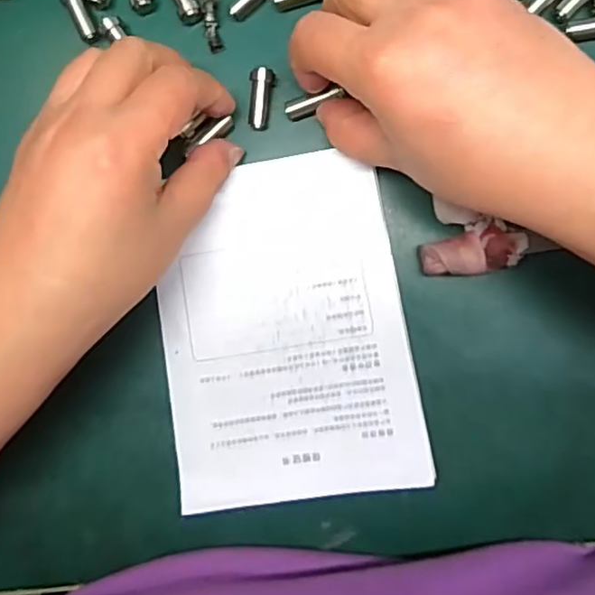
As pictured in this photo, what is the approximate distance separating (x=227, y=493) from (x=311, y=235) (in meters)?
0.11

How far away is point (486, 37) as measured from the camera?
0.627 feet

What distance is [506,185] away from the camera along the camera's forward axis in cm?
20.2

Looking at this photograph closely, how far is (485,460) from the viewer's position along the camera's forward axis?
10.92 inches

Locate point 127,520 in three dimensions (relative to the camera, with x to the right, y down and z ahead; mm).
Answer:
(-72, 89, 288)

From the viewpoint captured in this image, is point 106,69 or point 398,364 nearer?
point 106,69

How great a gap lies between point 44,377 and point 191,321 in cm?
7.1

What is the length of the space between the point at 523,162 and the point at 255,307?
0.428 ft

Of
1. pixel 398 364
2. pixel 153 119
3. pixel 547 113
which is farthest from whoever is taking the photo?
pixel 398 364

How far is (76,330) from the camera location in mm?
221

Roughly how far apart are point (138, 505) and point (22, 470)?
53 mm

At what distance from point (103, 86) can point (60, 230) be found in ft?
0.18

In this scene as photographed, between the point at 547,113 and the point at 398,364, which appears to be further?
the point at 398,364

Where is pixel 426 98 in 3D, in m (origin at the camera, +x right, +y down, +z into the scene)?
(0.042, -0.065, 0.196)

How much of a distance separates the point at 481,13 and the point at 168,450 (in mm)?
213

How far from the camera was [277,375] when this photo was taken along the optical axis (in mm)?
280

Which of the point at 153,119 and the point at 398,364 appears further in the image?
the point at 398,364

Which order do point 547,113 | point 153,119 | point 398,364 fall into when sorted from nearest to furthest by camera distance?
point 547,113 < point 153,119 < point 398,364

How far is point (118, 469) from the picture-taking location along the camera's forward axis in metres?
0.29

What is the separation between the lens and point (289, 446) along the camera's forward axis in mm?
281

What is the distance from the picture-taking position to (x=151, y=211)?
0.22 metres

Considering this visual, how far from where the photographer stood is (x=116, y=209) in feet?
0.69

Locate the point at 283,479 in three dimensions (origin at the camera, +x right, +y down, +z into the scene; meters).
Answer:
(-0.007, 0.070, 0.281)
